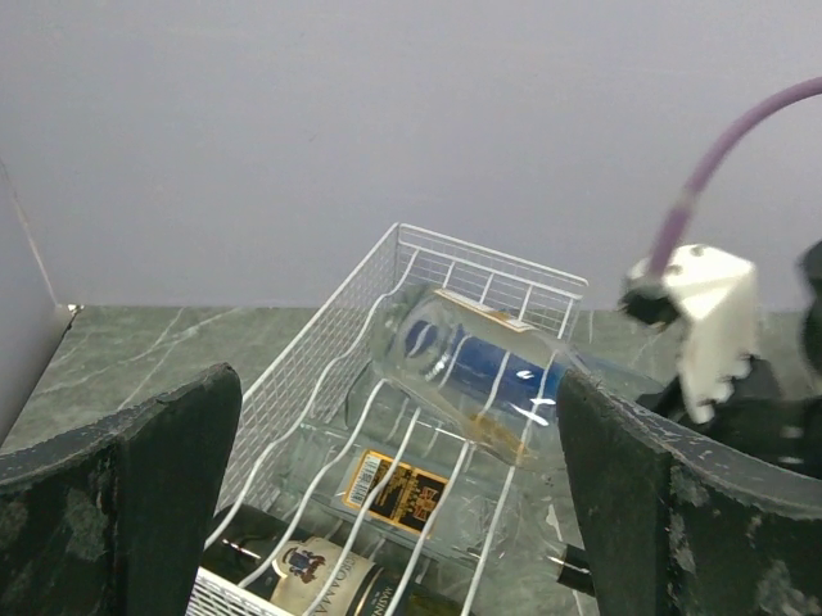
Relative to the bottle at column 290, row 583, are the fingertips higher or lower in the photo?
higher

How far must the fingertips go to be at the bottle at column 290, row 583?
272 mm

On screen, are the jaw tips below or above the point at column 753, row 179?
below

